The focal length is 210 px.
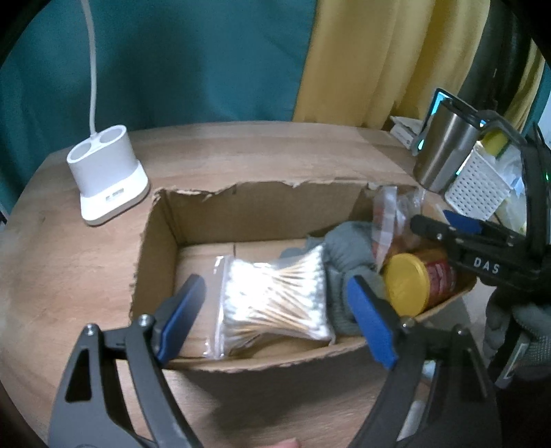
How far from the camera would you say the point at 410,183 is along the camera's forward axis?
1.004 feet

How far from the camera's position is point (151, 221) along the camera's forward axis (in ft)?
0.423

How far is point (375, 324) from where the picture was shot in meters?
0.074

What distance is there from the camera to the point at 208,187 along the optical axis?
24.6cm

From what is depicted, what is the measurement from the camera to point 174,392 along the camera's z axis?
10.7 centimetres

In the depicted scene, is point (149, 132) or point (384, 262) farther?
point (149, 132)

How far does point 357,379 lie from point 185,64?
0.456m

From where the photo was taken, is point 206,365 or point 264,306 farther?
point 264,306

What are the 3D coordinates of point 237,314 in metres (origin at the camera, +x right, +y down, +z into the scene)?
(-0.024, 0.060, 0.128)

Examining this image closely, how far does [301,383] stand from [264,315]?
0.067m

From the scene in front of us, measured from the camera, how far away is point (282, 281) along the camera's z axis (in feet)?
0.467

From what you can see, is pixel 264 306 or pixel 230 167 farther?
pixel 230 167

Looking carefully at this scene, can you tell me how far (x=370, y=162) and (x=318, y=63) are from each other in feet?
0.651

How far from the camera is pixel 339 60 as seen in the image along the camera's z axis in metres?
0.276

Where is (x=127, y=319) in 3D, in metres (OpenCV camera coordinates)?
(-0.126, 0.083, 0.136)

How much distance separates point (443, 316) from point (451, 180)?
243 millimetres

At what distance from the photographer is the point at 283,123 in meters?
0.382

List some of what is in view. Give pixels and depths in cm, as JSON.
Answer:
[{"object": "torn cardboard box", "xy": [162, 241], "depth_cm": 14.6}, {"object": "yellow lid", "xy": [409, 286], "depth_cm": 13.5}, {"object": "grey cloth", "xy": [344, 251], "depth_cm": 16.2}]
